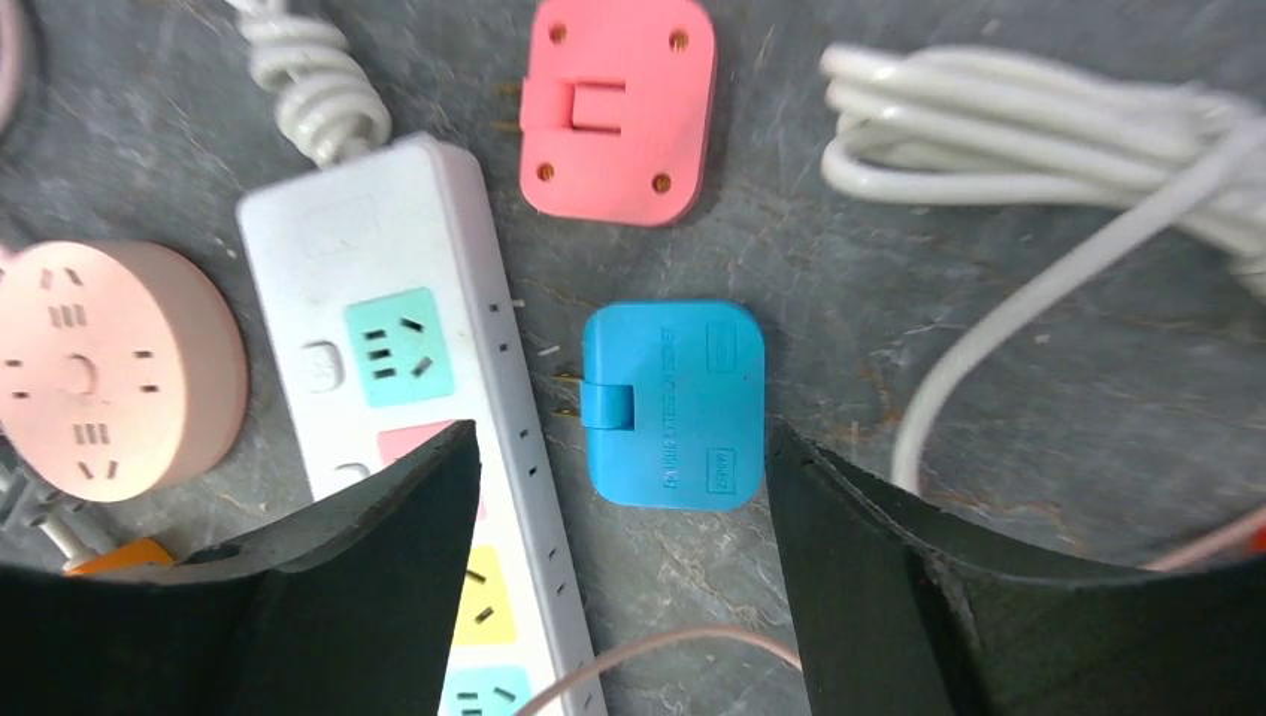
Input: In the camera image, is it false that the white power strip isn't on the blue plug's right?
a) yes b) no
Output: b) no
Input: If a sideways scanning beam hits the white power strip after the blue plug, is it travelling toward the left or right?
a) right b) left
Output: b) left
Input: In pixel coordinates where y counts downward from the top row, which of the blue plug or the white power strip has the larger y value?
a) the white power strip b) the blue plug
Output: b) the blue plug
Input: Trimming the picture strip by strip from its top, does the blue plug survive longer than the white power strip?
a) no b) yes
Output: b) yes
